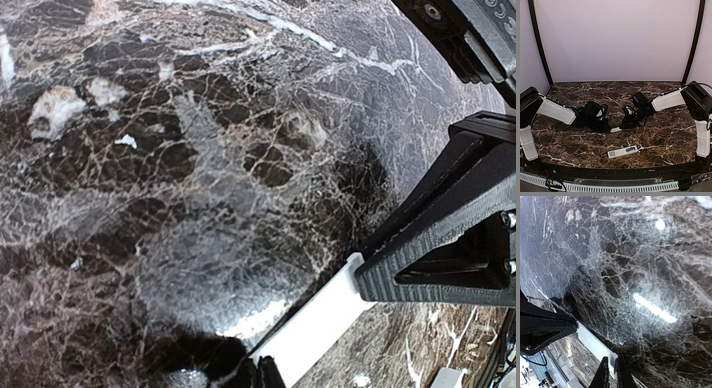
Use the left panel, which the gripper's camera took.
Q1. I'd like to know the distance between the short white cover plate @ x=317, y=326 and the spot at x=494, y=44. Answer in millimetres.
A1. Around 117 mm.

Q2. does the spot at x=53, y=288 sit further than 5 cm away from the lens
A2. Yes.

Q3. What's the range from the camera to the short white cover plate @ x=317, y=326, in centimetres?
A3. It's about 11.0 cm away.

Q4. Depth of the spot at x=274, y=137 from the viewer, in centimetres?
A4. 10.8 cm.

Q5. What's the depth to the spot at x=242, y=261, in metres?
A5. Roughly 0.096 m from the viewpoint.

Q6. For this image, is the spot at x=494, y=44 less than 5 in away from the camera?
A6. Yes.

